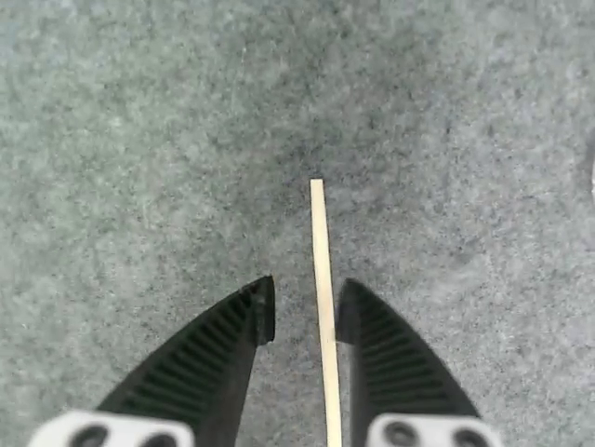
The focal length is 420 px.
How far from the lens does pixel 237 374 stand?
0.10 metres

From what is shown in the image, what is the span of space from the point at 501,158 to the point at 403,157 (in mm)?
36

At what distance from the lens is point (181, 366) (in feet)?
0.30

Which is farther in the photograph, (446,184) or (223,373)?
(446,184)

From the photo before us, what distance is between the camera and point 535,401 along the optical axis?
16.7 centimetres

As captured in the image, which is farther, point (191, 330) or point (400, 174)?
point (400, 174)

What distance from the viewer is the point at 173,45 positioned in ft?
0.46

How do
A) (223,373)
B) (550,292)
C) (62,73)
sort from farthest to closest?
(550,292) > (62,73) > (223,373)

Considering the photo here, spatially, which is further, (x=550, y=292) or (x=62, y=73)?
(x=550, y=292)

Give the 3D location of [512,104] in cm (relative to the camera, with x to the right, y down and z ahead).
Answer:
(7.3, -4.2, 14.9)

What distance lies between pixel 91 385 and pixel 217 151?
9.8 cm

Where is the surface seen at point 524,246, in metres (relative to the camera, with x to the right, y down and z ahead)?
(0.081, 0.008, 0.157)

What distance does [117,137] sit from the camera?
14.3cm

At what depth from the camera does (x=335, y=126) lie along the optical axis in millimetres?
146

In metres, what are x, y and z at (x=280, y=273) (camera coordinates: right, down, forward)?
(-0.010, 0.018, 0.153)

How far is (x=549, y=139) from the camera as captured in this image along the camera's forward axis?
151mm

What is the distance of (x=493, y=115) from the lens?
0.15m

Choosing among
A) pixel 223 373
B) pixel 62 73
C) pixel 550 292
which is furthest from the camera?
pixel 550 292

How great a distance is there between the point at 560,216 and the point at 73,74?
17.8 centimetres

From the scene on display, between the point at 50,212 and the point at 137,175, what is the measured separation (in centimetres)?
3.3

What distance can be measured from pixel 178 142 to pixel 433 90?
0.09 meters

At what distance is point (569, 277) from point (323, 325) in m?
0.10

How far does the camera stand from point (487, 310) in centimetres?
15.9
